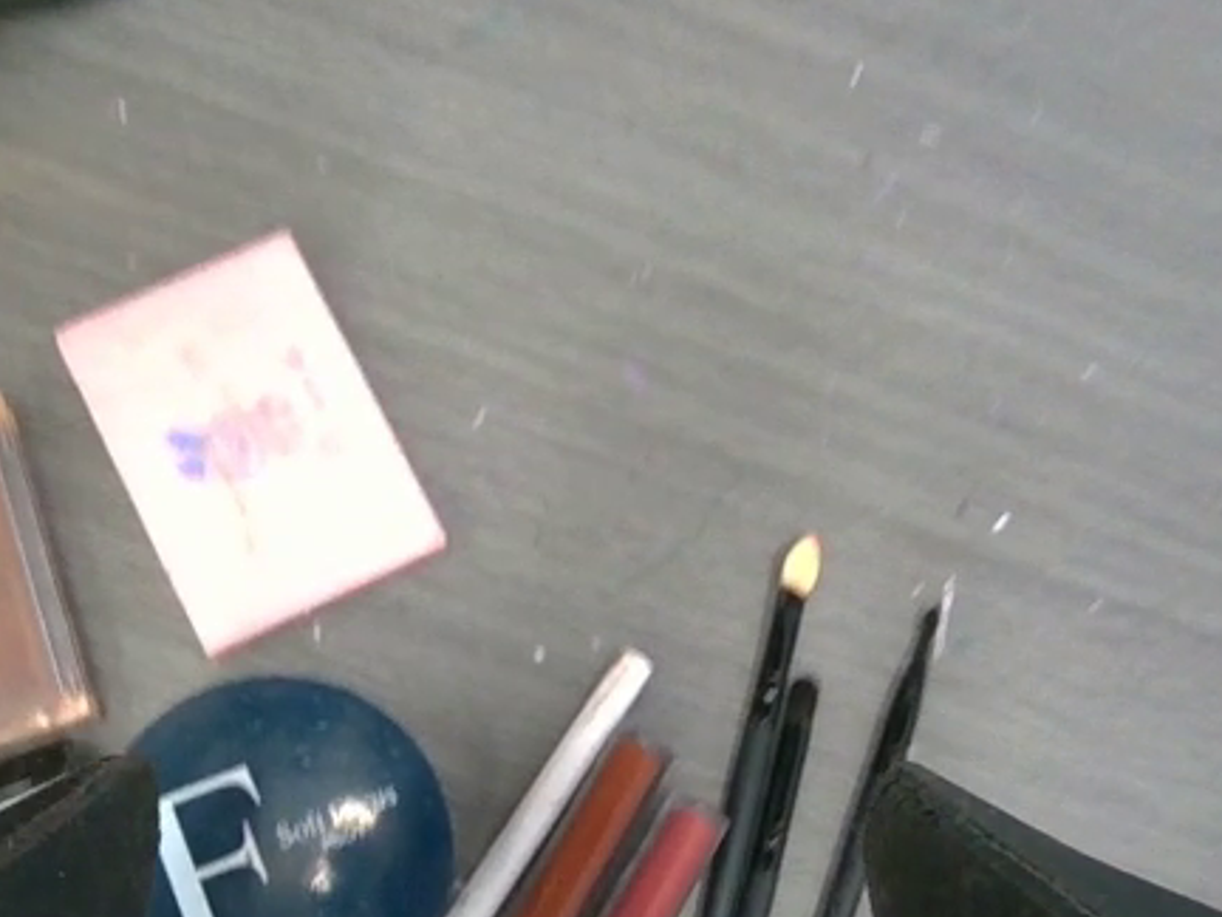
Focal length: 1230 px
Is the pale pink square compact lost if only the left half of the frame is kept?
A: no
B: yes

A: no

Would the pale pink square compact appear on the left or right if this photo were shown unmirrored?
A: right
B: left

B: left

